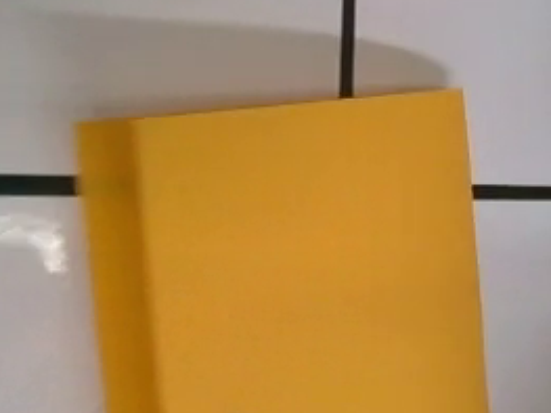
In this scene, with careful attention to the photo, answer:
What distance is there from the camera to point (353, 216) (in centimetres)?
19.1

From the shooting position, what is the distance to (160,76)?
0.545 ft

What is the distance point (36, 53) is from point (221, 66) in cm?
3.7

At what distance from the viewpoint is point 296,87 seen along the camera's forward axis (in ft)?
0.598

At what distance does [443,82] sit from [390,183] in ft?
0.099

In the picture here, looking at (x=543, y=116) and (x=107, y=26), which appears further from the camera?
(x=543, y=116)

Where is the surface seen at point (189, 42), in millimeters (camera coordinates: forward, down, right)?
(169, -33, -17)

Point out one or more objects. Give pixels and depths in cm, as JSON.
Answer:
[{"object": "paper", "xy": [298, 279], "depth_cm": 18.5}]

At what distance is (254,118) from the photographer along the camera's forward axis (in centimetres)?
17.7

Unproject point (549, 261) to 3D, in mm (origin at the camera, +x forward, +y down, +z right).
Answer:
(226, 15, 77)

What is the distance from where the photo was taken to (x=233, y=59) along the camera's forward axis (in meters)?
0.174

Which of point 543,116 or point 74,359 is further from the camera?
point 543,116

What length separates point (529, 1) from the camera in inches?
8.60

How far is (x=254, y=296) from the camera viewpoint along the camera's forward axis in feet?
0.588

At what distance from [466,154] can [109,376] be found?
3.97 inches

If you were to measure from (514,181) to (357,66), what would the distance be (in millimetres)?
59

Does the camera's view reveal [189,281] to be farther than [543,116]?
No

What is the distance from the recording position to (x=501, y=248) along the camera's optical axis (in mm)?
216
